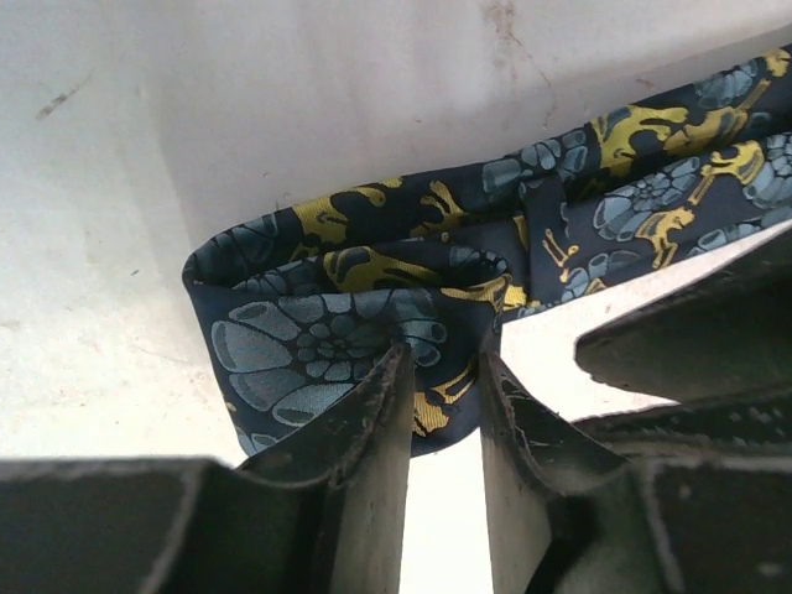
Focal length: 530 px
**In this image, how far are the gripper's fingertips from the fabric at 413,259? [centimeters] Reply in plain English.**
From the end effector fingertips to the fabric at 413,259 it is 3.4 cm.

